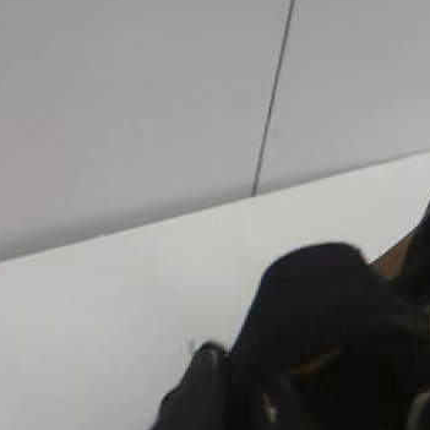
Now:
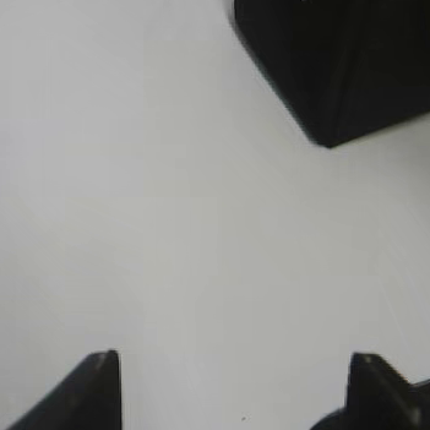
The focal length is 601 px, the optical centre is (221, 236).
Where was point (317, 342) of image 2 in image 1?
out of view
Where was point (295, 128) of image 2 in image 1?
out of view
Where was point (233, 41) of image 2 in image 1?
out of view
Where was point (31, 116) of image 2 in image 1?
out of view
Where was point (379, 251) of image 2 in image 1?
out of view
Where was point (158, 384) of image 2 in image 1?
out of view
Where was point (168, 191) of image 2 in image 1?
out of view
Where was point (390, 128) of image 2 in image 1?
out of view
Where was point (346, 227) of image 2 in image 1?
out of view
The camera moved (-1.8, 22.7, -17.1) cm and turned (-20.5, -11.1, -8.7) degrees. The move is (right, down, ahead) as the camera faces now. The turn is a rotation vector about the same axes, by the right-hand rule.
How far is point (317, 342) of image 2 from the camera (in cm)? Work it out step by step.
In image 1: out of view, so can't triangulate
Depth by eye ≈ 35.6 cm
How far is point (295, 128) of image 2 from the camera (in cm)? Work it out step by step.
In image 1: out of view, so can't triangulate
Depth by eye ≈ 43.8 cm
